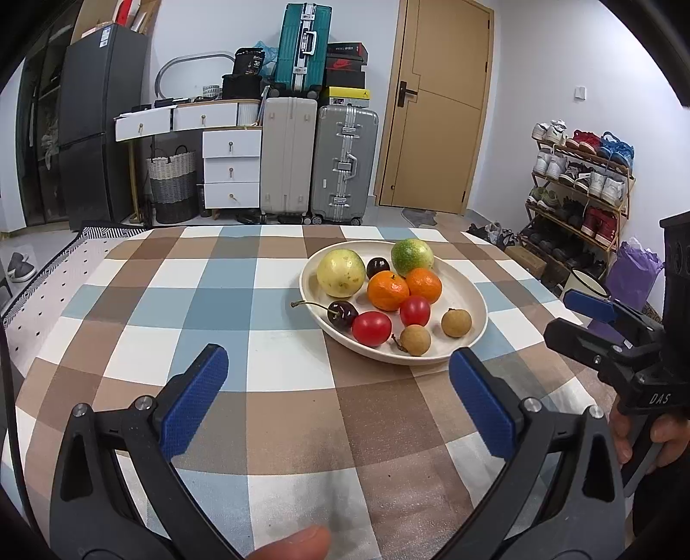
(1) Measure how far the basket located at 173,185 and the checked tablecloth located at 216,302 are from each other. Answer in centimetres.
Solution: Straight line: 170.6 cm.
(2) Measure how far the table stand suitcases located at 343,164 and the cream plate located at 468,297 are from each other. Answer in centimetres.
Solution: Straight line: 142.7 cm.
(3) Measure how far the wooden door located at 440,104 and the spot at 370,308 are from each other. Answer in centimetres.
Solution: Straight line: 239.1 cm.
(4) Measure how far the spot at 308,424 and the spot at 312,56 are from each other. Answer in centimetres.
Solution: Straight line: 182.4 cm.
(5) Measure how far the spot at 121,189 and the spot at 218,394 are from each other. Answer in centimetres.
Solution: Straight line: 209.4 cm.
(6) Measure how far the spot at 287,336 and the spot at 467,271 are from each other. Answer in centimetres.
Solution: Straight line: 32.5 cm.
